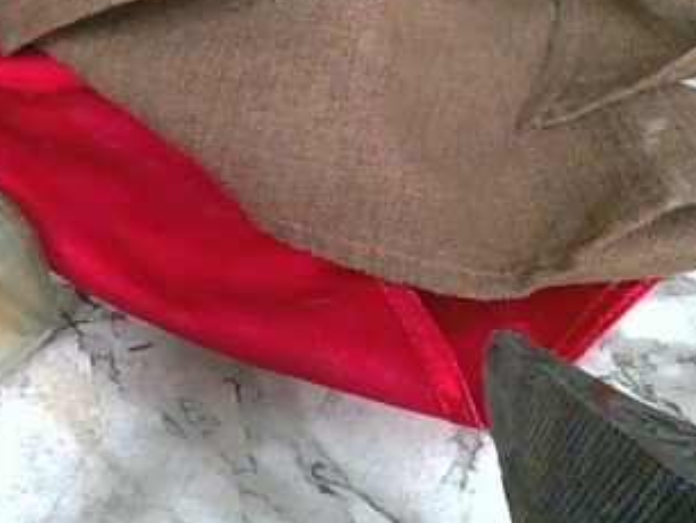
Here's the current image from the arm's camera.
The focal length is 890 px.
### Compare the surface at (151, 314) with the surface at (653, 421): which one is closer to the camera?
the surface at (653, 421)

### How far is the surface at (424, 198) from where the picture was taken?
24.4 cm

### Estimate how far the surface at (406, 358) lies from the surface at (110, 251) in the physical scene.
8.2 cm

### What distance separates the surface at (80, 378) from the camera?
23.7 cm

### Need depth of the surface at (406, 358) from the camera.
23.0 cm

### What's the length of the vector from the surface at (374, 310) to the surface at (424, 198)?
3.3 cm

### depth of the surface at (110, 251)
23.0 cm

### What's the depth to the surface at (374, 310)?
23.8 cm

